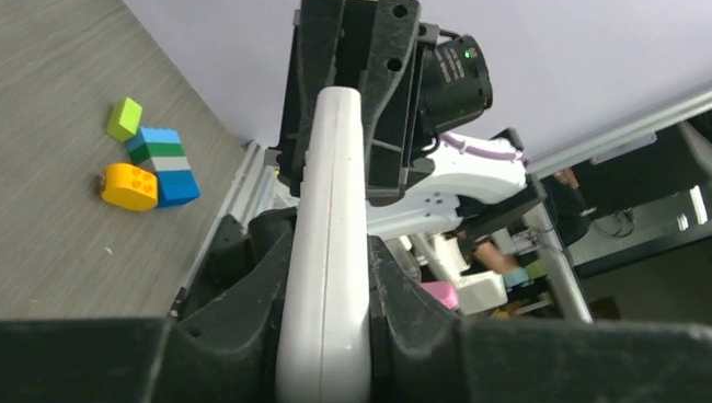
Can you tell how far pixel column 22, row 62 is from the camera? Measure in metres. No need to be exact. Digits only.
0.49
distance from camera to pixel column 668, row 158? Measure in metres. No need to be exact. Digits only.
0.91
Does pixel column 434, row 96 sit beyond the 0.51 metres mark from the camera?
No
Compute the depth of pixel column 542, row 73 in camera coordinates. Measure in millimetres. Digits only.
769
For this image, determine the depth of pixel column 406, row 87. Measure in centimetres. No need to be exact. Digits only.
25
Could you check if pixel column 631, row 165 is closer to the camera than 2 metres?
Yes
